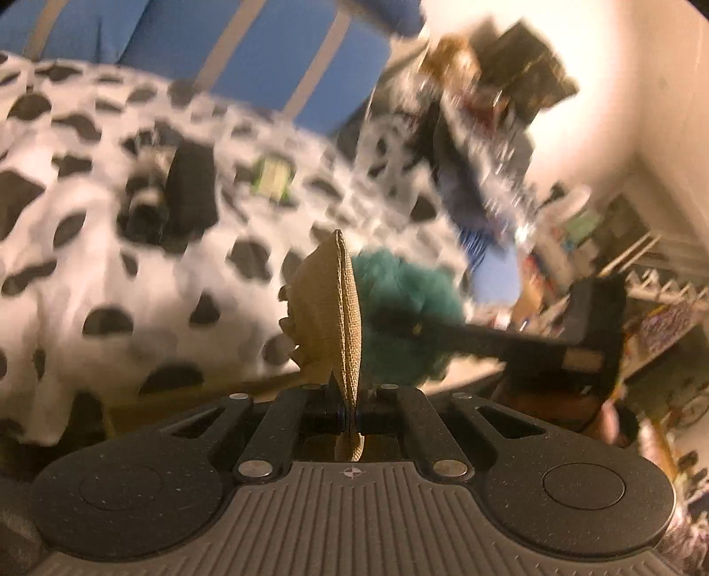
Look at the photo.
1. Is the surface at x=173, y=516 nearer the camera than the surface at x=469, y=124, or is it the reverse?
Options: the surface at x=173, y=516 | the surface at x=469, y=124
the surface at x=173, y=516
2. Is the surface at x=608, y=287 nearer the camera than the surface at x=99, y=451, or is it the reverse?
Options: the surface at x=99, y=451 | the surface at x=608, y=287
the surface at x=99, y=451
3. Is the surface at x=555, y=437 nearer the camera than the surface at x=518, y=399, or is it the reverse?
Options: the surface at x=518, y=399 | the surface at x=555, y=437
the surface at x=555, y=437
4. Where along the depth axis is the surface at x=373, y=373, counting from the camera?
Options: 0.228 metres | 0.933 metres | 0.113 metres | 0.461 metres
0.228 metres
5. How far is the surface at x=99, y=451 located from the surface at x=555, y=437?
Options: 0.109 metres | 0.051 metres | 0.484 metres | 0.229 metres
0.109 metres
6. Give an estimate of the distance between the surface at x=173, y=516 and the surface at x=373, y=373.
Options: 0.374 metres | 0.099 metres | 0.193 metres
0.193 metres
